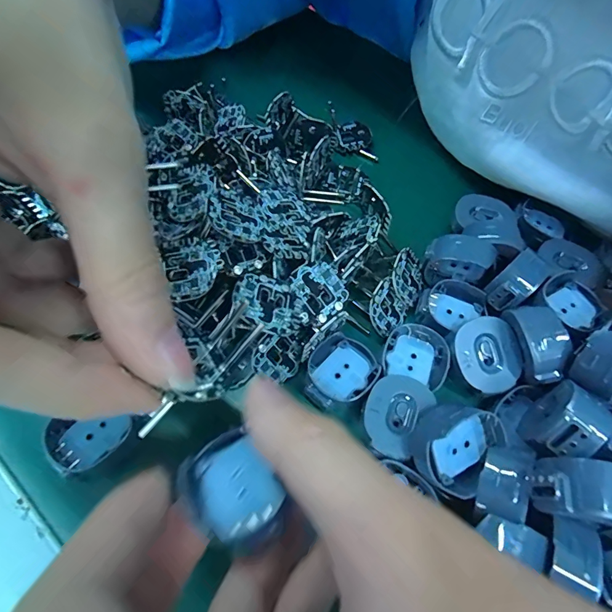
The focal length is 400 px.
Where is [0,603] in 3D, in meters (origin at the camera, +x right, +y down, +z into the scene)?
(-0.091, 0.088, 0.119)

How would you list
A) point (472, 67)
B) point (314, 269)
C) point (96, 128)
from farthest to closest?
point (472, 67), point (314, 269), point (96, 128)

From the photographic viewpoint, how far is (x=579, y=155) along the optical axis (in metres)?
0.17

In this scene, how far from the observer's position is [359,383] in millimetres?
152

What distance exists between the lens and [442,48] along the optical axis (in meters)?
0.18

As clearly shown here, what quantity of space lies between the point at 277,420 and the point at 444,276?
12.1 cm

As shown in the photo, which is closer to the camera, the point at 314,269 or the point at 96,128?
the point at 96,128

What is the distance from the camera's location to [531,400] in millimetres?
150

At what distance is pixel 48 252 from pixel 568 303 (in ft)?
0.60

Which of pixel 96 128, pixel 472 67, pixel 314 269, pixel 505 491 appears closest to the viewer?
pixel 96 128

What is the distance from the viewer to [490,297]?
0.17 meters

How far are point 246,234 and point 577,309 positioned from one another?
0.430 feet

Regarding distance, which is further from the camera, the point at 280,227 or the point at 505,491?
the point at 280,227

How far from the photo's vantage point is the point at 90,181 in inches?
3.24

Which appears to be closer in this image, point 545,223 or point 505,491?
point 505,491

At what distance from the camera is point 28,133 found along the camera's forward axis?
78mm

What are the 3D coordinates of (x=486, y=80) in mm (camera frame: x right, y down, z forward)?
(79, -99, 177)

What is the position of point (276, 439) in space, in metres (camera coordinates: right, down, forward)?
(-0.006, 0.029, 0.087)

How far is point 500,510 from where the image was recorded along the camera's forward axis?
0.12 meters

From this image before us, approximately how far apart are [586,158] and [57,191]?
0.635 ft

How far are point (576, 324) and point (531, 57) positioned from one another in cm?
11.2

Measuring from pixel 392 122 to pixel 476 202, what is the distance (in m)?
0.07

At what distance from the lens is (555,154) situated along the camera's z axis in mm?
179
